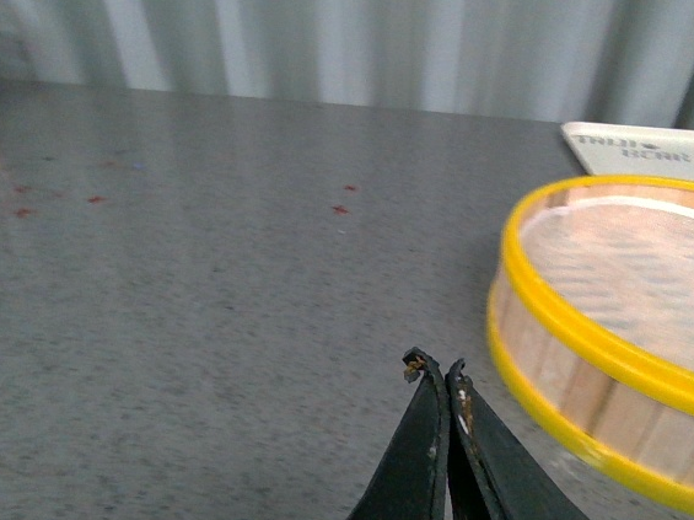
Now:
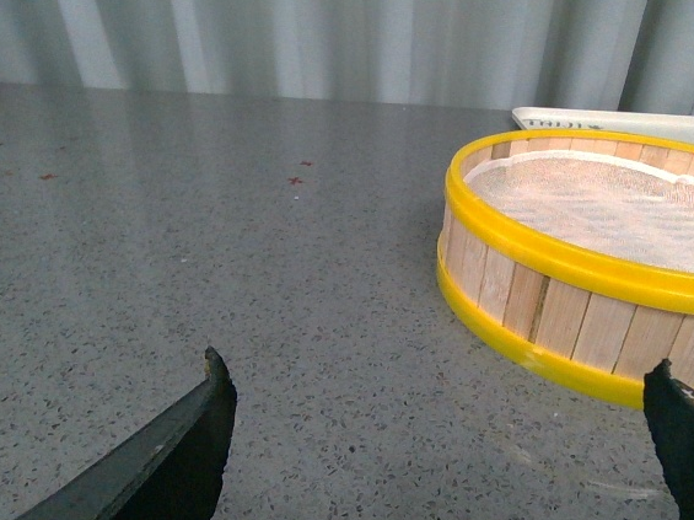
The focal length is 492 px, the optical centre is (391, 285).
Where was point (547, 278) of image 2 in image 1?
[615, 381]
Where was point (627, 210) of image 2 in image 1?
[690, 269]
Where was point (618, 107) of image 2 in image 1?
[676, 120]
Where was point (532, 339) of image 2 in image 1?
[591, 434]
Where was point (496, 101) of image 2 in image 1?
[545, 111]
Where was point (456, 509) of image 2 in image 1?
out of view
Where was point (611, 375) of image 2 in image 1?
[677, 484]
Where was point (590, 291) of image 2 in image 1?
[663, 404]
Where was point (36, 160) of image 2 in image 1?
[84, 178]
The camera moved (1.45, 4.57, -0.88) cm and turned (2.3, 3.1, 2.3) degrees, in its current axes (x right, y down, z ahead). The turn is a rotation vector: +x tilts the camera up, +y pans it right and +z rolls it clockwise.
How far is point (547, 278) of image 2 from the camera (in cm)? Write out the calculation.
Match in image 1: (615, 381)
Lens distortion: small
Corrected for the turn = (615, 381) rotated by (-2.3, -3.1, -2.3) degrees = (589, 391)
Shift in y = 391 - 278 = 113 px
Pixels from centre = 391 - 285 = 106 px
Depth = (focal length × move down - pixels from centre × move ahead) / shift = (492 × 4.57 - 106 × (-0.88)) / 113 = (2248.44 - (-93.28)) / 113 = 2341.72 / 113 = 20.7 cm
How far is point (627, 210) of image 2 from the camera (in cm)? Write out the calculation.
Match in image 1: (690, 269)
Lens distortion: small
Corrected for the turn = (690, 269) rotated by (-2.3, -3.1, -2.3) degrees = (654, 278)
Shift in y = 278 - 210 = 68 px
Pixels from centre = 278 - 285 = -7 px
Depth = (focal length × move down - pixels from centre × move ahead) / shift = (492 × 4.57 - (-7) × (-0.88)) / 68 = (2248.44 - 6.16) / 68 = 2242.28 / 68 = 33.0 cm
